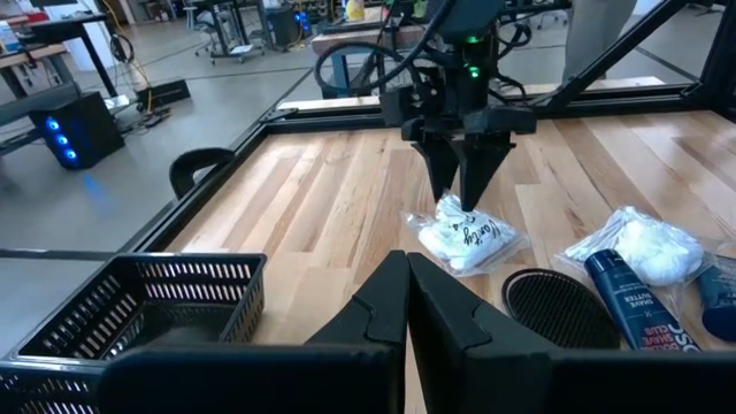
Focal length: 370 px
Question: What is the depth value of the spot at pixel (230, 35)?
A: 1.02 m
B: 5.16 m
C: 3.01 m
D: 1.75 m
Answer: B

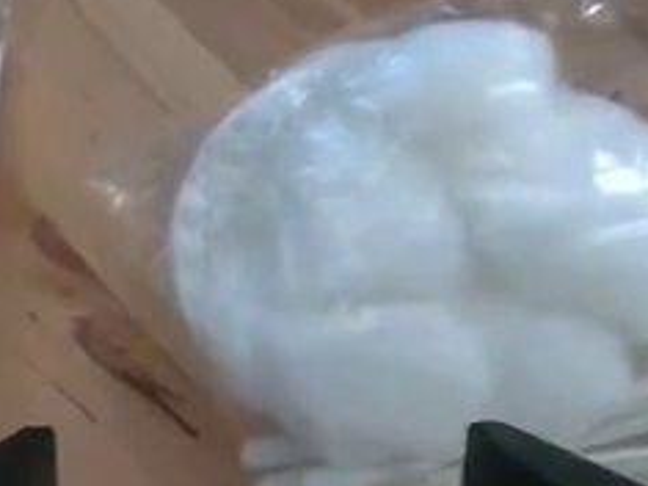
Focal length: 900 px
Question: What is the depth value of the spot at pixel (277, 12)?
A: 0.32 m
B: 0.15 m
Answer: B

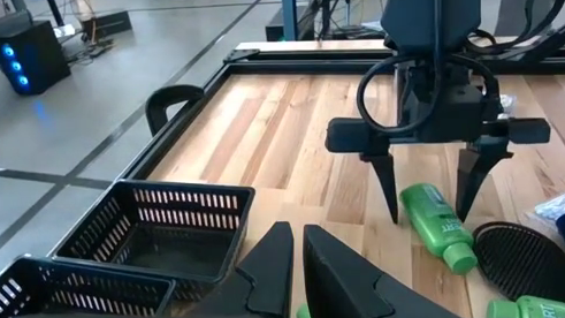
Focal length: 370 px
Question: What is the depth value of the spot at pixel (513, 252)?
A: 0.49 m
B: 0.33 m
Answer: B

